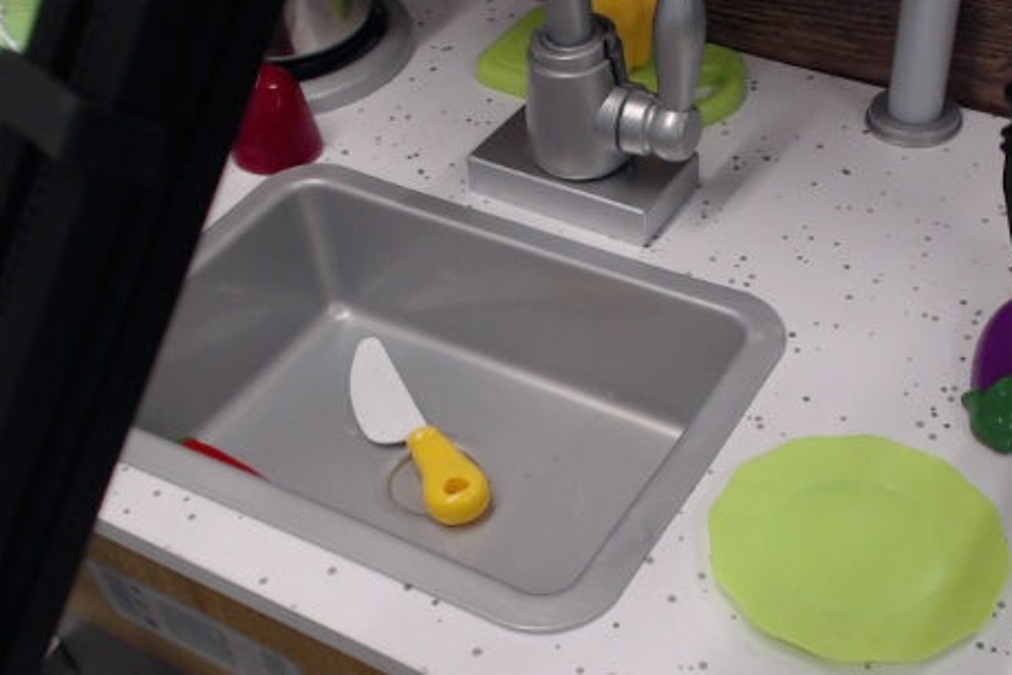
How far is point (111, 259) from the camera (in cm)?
16.8
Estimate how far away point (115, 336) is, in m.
0.174
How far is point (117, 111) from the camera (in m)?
0.159
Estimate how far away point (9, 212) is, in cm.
16.6
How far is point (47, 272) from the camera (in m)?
0.162
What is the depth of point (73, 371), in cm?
17.1
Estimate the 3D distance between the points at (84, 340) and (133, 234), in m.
0.015
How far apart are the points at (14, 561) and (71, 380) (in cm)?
2.7
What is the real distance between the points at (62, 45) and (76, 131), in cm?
1.1
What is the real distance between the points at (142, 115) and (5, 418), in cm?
4.1
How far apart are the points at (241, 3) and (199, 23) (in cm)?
0.6
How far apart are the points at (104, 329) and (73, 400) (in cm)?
1.0
